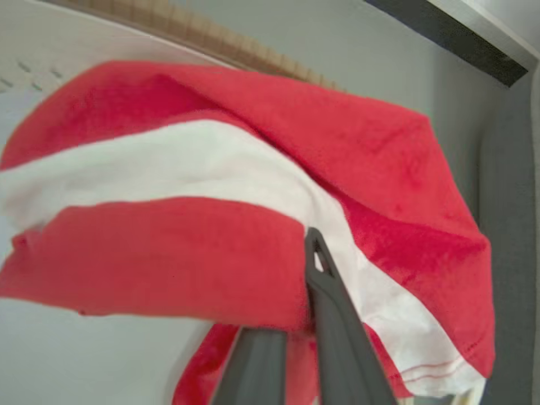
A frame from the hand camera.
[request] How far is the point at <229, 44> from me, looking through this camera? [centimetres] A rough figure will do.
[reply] 13
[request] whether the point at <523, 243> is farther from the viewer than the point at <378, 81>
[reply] No
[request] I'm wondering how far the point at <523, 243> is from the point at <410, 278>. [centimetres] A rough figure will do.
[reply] 23
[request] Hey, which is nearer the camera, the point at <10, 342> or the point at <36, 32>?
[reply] point at <36, 32>
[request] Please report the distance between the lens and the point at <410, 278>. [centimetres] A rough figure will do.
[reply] 14
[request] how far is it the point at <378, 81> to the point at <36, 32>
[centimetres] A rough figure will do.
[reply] 37
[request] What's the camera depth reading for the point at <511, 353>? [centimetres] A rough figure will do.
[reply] 25
